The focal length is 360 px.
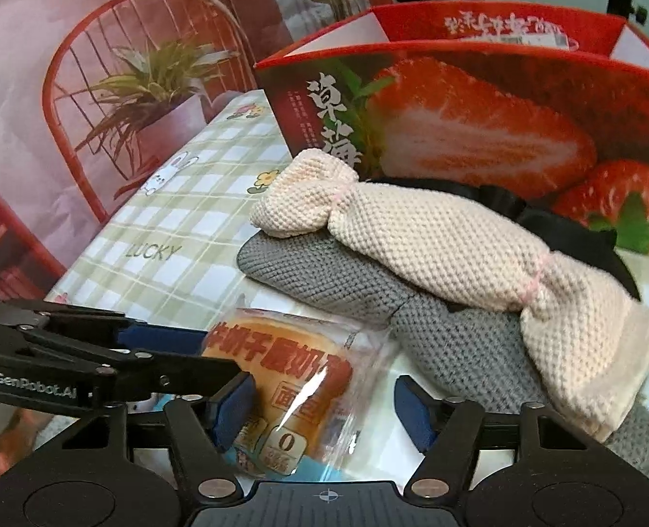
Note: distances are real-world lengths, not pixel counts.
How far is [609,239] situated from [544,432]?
151mm

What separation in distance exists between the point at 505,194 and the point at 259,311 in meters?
0.158

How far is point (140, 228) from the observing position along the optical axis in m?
0.407

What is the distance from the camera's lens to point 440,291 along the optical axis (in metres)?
0.166

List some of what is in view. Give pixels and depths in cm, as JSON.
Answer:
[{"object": "grey knitted cloth", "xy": [341, 288], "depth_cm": 20.5}, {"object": "bread packet", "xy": [292, 376], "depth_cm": 15.1}, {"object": "pink knitted cloth", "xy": [438, 259], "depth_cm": 16.7}, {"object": "open red strawberry box", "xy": [486, 114], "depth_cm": 18.9}, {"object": "plant", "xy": [147, 80], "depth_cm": 51.9}, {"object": "black cloth", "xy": [559, 230], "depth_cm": 17.0}]

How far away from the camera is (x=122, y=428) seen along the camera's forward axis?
0.070 m

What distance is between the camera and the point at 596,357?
0.108m

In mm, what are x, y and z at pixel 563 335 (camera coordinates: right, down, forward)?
(96, 27, 120)

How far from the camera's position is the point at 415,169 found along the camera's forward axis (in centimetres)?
25.4

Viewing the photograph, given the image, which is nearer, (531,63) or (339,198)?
(531,63)

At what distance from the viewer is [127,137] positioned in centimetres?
53.5

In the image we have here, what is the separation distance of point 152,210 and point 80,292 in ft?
0.459

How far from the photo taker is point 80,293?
1.194 ft

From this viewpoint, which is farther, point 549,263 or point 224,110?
point 224,110

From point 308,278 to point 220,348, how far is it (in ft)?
0.233

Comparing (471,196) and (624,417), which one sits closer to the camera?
(624,417)

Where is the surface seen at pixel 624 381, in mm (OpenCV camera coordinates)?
(115, 41, 96)

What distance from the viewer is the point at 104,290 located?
1.133ft
